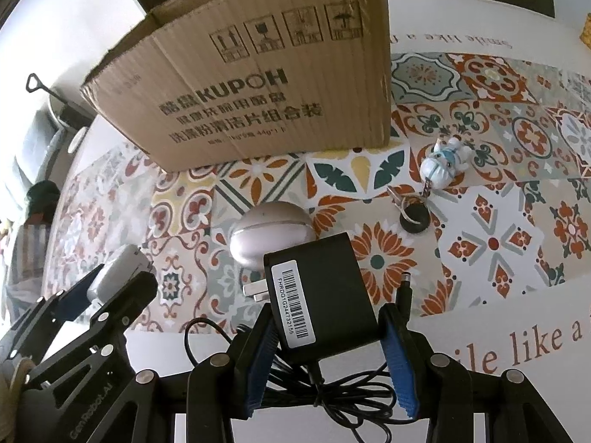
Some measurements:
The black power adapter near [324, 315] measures 0.039 meters across.
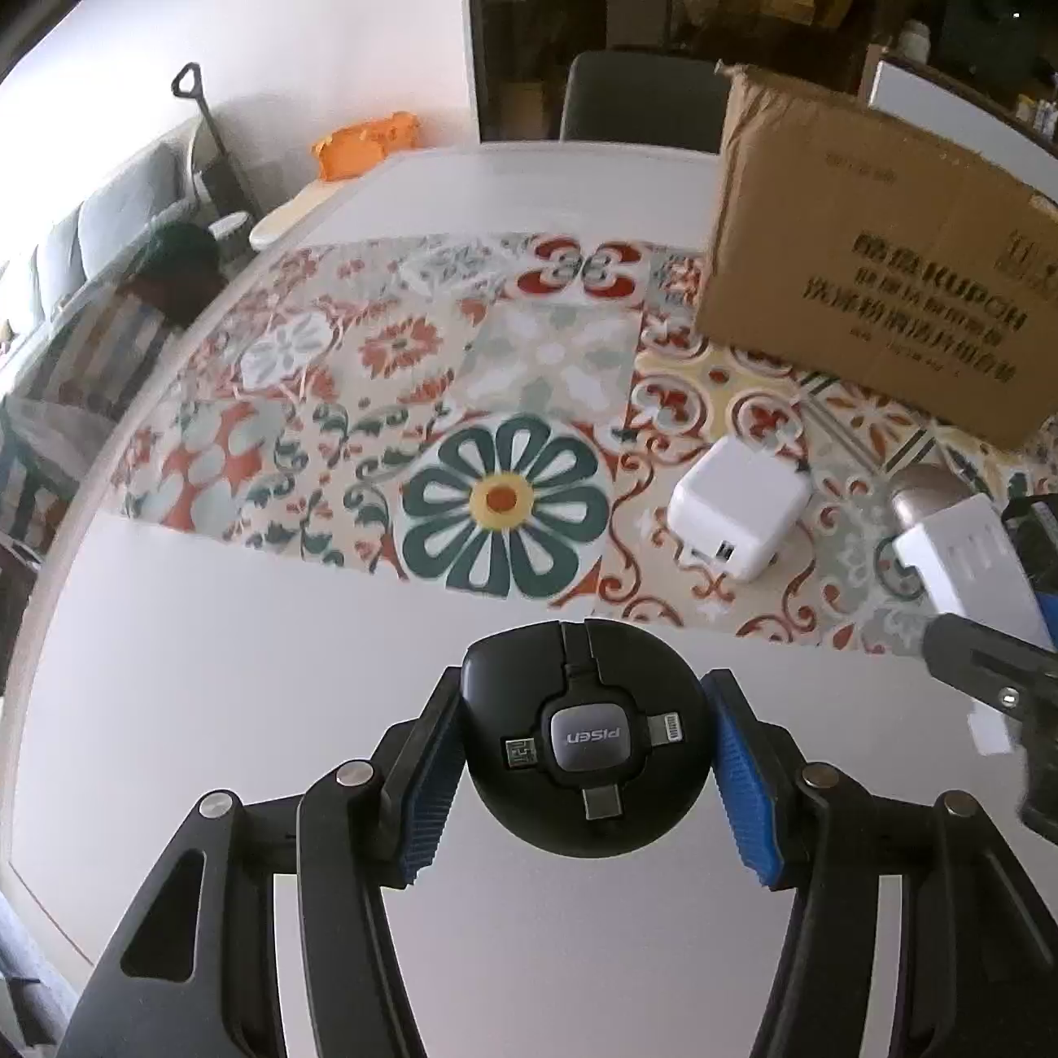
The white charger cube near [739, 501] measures 0.043 meters across.
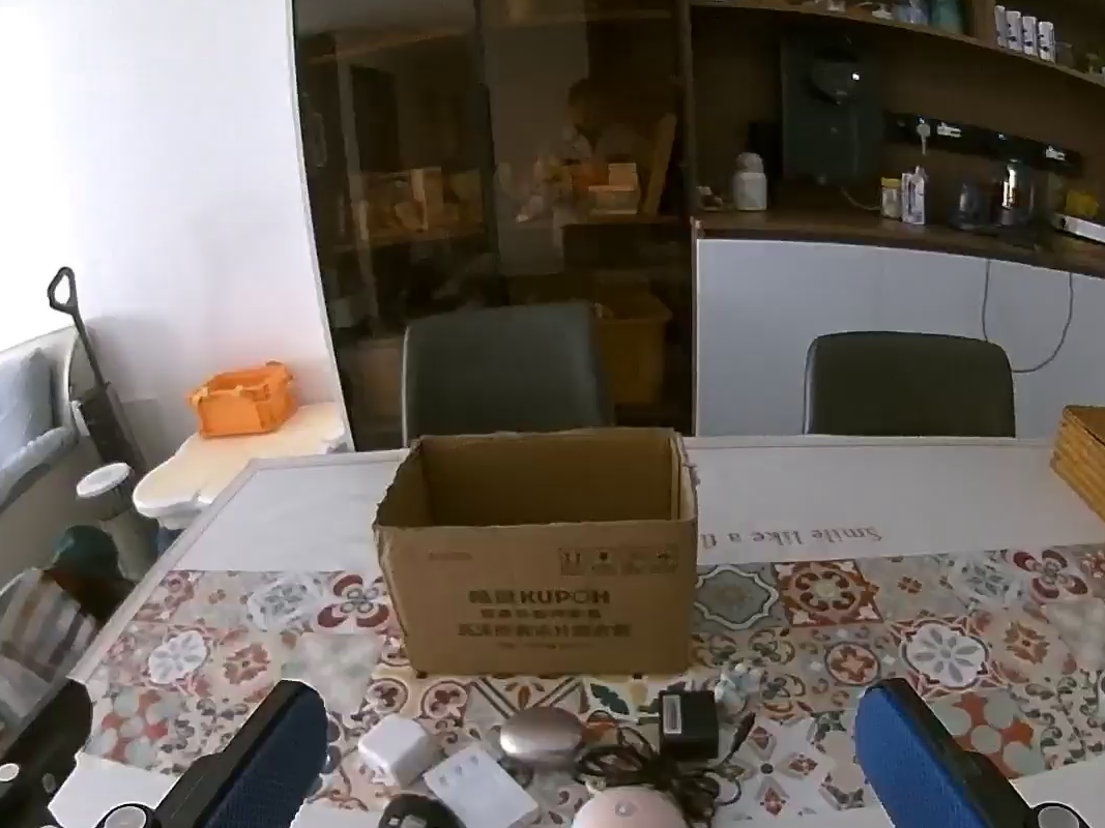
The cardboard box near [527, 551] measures 0.229 meters across.
